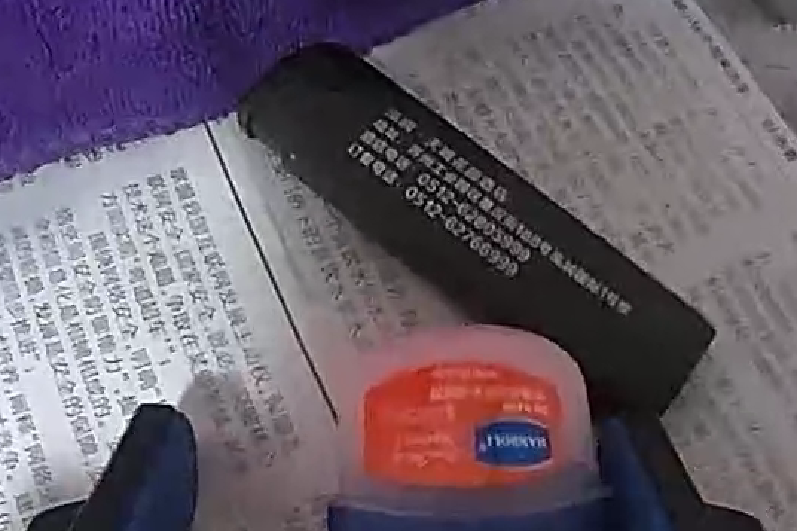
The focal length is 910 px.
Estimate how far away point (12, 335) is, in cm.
13.1
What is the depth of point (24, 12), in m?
0.119
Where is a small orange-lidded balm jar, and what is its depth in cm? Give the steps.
Pixel: (470, 500)
Edges: (342, 469), (597, 469)
Size in pixels = 597 − 342 = 255 px
Actual size ≈ 3.1 cm
Distance from the camera = focal length × actual size / size in pixels = 910 × 3.1 / 255 = 11.1 cm
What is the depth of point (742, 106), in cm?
16.2
